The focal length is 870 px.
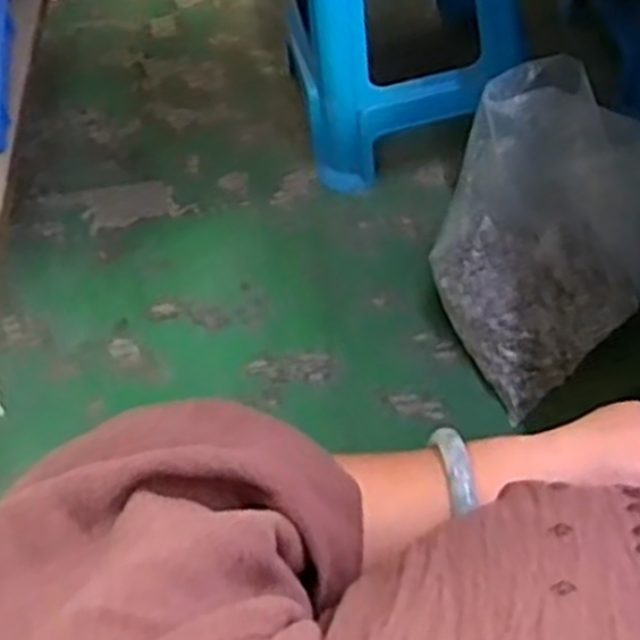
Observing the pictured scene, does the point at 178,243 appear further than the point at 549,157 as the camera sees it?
Yes

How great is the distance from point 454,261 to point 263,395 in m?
0.341

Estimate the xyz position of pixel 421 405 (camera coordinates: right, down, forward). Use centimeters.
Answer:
(14.7, 12.1, 125.7)

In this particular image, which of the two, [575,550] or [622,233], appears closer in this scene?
[575,550]

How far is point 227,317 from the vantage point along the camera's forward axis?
141.2 cm

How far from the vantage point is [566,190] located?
1.169 m

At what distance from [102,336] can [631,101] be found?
1.035 metres

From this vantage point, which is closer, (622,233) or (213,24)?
(622,233)

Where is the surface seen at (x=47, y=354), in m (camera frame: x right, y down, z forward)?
(-0.426, 0.051, 1.422)

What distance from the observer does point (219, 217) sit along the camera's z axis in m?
1.517

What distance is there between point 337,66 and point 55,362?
2.108 ft

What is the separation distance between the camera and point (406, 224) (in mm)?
1426

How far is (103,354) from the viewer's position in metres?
1.412

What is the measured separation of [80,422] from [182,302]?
242 mm

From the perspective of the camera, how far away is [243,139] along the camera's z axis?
1.583m

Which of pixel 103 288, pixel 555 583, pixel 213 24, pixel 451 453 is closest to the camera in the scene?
pixel 555 583

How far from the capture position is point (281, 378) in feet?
4.345

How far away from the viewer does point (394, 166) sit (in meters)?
1.487

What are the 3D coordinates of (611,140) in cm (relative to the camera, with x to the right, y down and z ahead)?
(39.1, -24.2, 113.2)

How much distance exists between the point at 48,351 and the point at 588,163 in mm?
875

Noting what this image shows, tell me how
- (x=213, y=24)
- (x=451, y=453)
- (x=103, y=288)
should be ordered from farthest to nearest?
(x=213, y=24)
(x=103, y=288)
(x=451, y=453)

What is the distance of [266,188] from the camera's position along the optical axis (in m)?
1.515

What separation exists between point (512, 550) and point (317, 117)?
1.282m
